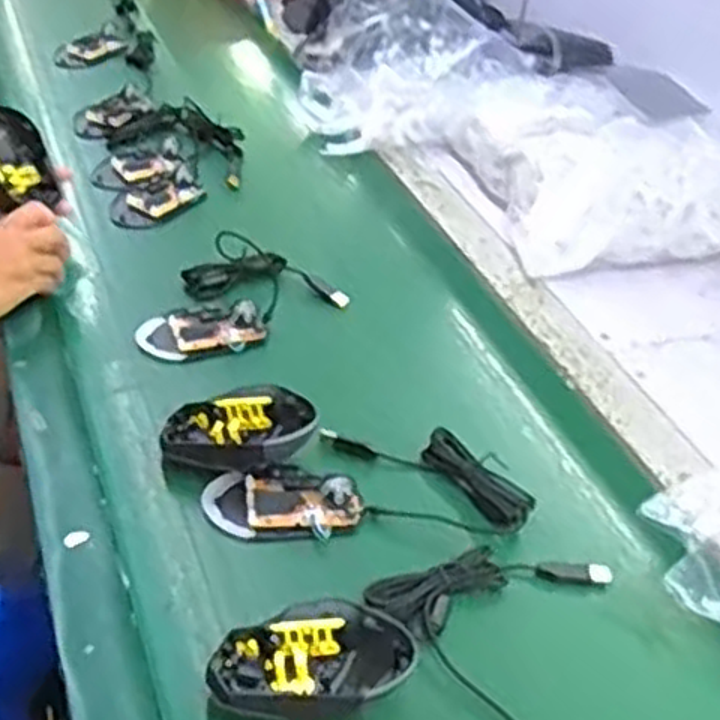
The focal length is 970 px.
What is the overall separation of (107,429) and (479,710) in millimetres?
349

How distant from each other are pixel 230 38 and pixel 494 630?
1.04 m

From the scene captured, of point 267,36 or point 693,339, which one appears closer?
point 693,339

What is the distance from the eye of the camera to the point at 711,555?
0.69 metres

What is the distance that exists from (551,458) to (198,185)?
0.49m

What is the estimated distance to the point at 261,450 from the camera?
0.69 m

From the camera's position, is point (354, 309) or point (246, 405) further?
point (354, 309)

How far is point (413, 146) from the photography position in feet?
3.72

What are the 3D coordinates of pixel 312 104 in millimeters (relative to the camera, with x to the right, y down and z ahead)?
(-58, -299, 1173)

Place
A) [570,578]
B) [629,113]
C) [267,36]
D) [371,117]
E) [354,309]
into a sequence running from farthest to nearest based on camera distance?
[267,36], [371,117], [629,113], [354,309], [570,578]

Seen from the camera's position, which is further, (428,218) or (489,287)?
(428,218)

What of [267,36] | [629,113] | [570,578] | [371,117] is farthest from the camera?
[267,36]

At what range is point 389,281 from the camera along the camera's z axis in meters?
0.93

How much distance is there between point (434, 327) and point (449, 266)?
0.11m

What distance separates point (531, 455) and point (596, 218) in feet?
0.97

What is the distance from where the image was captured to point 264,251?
915mm

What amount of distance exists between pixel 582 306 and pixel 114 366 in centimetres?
42.9

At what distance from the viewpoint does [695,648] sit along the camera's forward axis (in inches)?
25.59

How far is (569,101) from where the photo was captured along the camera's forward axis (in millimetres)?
1057

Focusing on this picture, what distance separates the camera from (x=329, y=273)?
928 mm

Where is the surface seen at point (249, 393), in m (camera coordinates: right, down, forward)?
(-0.084, 0.026, 0.739)

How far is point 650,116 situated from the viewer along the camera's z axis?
3.285 feet

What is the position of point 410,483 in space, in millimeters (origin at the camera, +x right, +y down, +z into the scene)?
(36, 91, 721)
